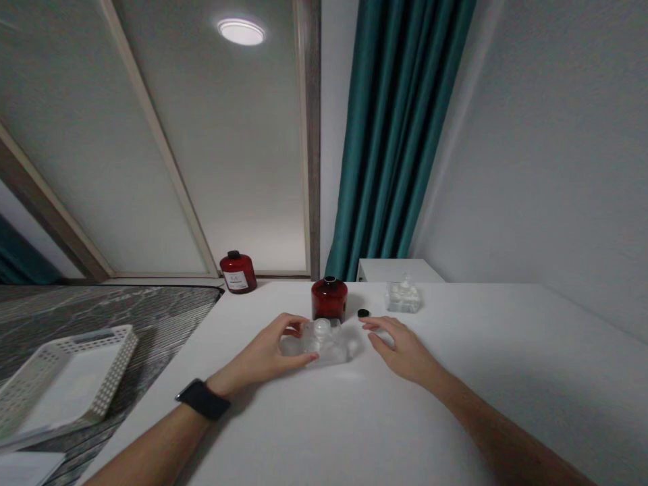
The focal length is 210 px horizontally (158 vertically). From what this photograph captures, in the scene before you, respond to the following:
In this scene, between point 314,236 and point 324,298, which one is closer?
point 324,298

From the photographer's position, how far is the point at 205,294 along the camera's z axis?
2.763 ft

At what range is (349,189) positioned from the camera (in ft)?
3.613

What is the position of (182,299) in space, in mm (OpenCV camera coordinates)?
(-539, 286, 823)

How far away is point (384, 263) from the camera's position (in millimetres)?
1206

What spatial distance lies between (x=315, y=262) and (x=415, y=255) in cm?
73.8

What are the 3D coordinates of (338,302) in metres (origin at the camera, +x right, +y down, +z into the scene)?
(0.029, 0.160, 0.424)

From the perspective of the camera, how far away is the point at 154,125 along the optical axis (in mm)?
1096

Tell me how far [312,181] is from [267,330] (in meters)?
1.086

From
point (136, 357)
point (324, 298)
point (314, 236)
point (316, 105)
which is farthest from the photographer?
point (314, 236)

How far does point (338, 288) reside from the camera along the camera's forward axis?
0.418 m

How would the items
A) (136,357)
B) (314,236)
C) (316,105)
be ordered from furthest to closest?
(314,236) → (316,105) → (136,357)

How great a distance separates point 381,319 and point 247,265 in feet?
1.170

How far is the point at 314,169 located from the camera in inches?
45.99

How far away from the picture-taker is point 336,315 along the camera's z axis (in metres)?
0.435

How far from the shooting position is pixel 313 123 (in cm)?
103.9

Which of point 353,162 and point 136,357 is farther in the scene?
point 353,162

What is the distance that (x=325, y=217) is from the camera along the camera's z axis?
1292mm

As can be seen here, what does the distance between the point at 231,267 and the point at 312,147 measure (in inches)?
37.57

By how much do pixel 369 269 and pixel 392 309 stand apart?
27.02 inches

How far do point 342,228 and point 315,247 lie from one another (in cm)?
36.7

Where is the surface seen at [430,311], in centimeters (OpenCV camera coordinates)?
(25.2, 21.4, 48.7)
